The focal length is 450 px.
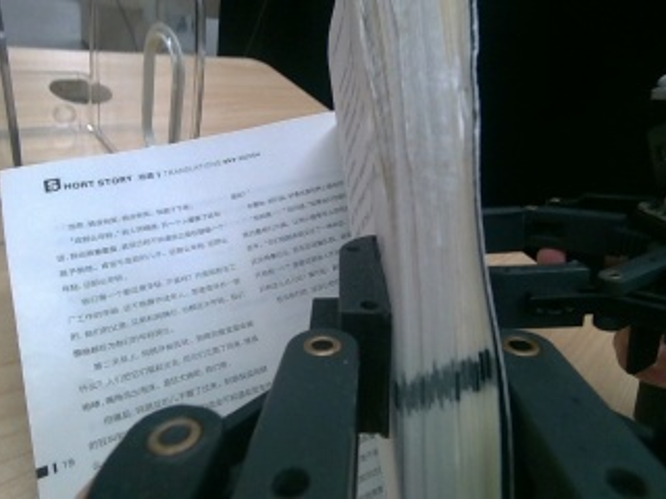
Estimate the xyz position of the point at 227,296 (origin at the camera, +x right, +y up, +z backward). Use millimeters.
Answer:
(-46, -21, -199)

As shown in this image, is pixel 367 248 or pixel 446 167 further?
pixel 367 248

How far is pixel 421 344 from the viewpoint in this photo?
7.1cm

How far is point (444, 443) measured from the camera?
0.066 meters

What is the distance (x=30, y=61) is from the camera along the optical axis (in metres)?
0.206

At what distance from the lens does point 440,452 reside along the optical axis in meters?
0.066

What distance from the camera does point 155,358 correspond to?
0.611 ft

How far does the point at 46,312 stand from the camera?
0.603ft

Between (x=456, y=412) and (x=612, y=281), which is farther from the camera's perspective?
(x=612, y=281)

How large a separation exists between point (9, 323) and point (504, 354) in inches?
8.78

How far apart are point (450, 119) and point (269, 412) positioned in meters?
0.052

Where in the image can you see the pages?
(167,275)

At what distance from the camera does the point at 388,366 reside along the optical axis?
0.078 meters

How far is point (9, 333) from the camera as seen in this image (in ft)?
0.670

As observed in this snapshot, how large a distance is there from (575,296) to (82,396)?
7.41 inches

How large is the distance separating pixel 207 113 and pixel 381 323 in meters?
0.405

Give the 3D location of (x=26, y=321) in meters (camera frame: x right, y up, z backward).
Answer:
(-0.122, -0.029, -0.181)

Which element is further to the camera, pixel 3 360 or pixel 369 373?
pixel 3 360
